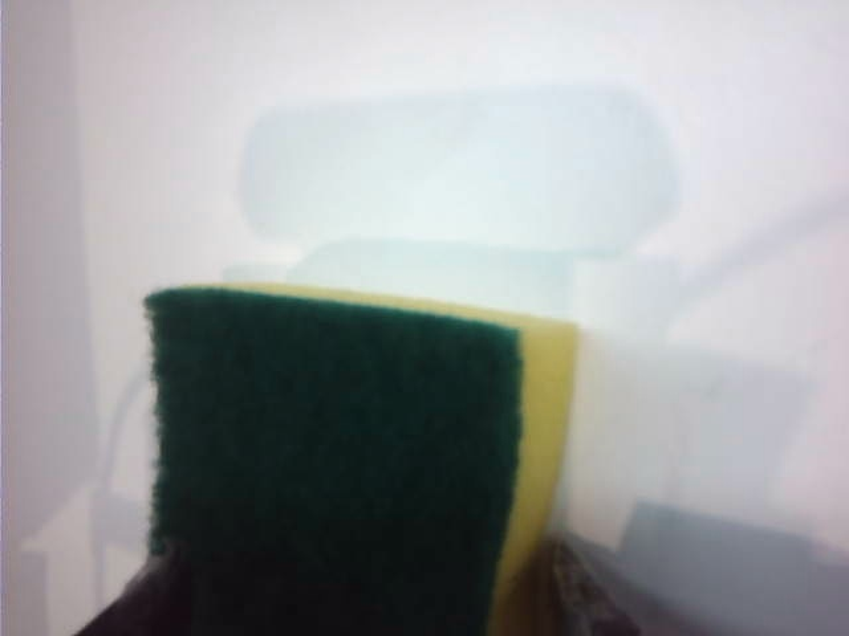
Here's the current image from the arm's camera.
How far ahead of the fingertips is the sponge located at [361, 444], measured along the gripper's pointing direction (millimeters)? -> 8mm
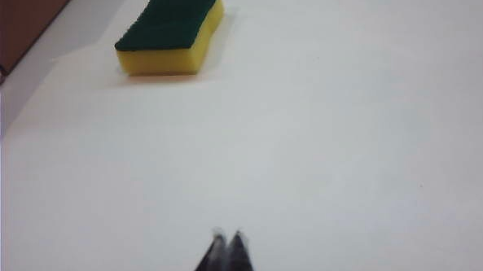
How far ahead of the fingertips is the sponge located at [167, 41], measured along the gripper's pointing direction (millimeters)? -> 228mm
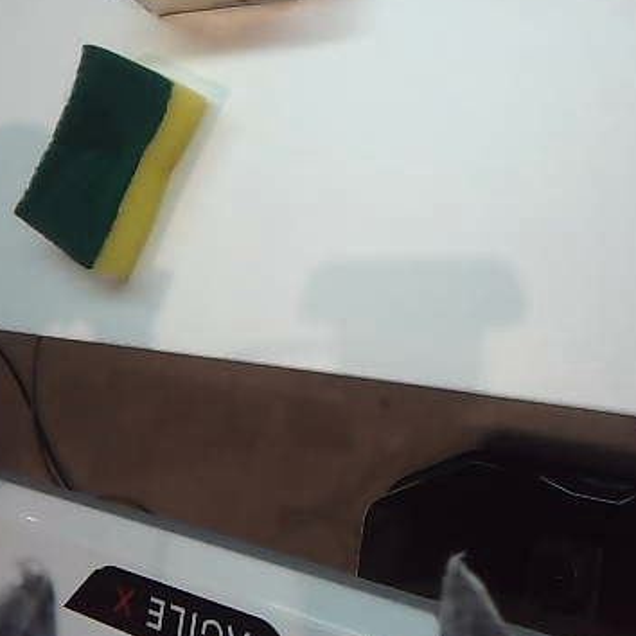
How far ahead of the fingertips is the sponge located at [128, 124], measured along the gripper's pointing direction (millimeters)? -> 317mm
